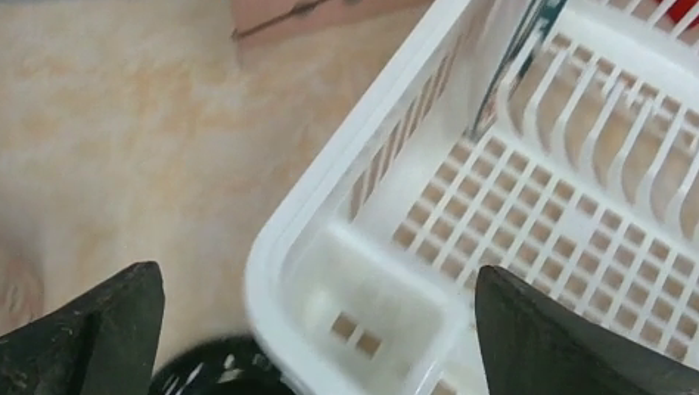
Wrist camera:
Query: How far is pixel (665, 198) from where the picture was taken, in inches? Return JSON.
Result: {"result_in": 19.5}
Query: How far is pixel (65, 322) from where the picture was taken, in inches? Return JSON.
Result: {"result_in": 4.0}
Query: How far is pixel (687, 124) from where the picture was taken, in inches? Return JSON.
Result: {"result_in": 20.4}
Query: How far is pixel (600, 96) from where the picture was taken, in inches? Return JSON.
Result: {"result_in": 20.5}
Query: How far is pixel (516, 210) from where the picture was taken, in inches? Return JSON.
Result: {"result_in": 18.9}
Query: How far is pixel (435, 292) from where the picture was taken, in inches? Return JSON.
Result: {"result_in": 13.9}
